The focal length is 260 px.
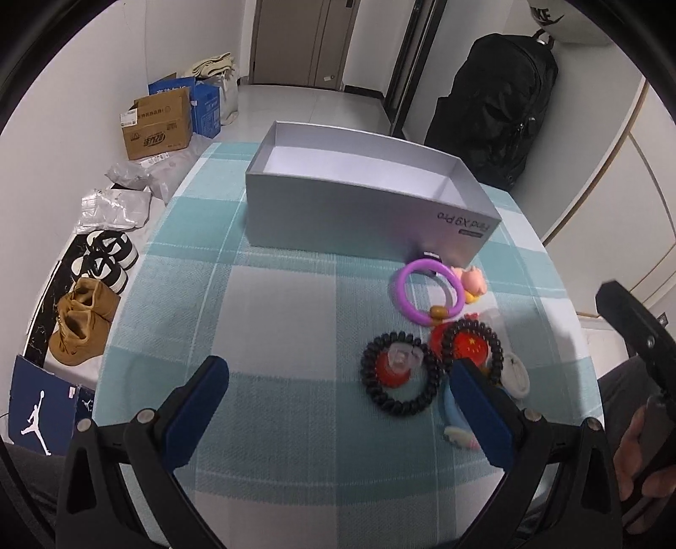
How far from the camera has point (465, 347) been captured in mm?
155

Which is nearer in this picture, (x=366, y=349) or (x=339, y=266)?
(x=366, y=349)

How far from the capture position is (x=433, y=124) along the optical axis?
1.798ft

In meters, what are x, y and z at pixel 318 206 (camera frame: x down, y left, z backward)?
(-0.051, 0.012, -0.159)

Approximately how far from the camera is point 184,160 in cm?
76.1

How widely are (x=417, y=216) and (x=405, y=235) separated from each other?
0.019 meters

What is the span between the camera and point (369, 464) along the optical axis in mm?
116

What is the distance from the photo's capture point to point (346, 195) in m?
0.152

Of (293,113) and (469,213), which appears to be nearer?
(469,213)

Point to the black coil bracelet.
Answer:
[399, 374]

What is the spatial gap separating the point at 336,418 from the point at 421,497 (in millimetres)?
71

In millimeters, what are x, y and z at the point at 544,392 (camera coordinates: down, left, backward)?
(89, -174, -154)

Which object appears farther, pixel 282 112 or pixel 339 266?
pixel 282 112

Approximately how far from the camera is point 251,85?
1740 mm

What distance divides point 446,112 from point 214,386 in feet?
2.227

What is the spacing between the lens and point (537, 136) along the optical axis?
36.3 centimetres

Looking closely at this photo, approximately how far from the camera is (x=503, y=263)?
0.762ft

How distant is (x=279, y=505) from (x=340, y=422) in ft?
0.193
